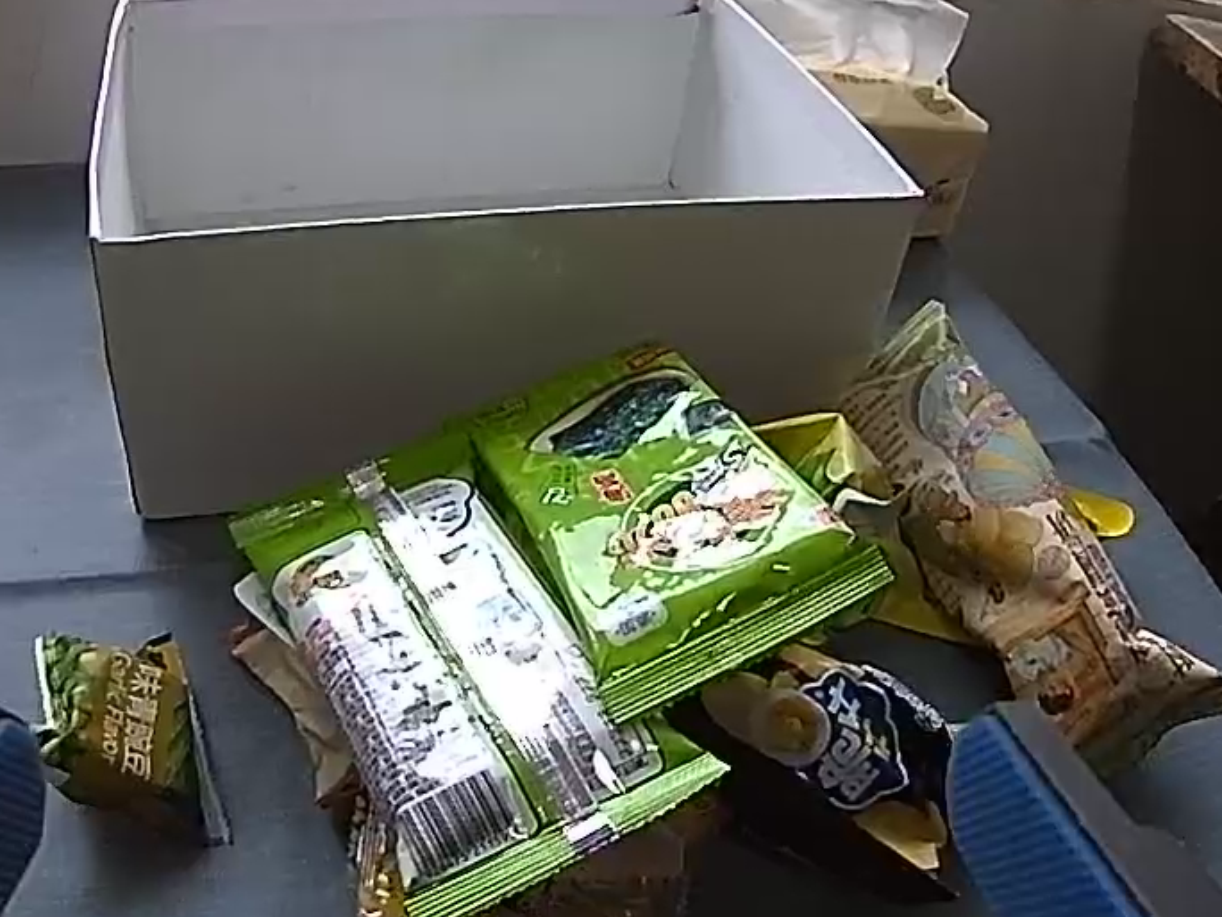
will need to grip the small green packet seen at <679, 540>, how wide is it
1. 7 centimeters
2. 15 centimeters
3. 3 centimeters
Answer: 1
please estimate depth for the small green packet seen at <679, 540>
1. 55 centimeters
2. 28 centimeters
Answer: 2
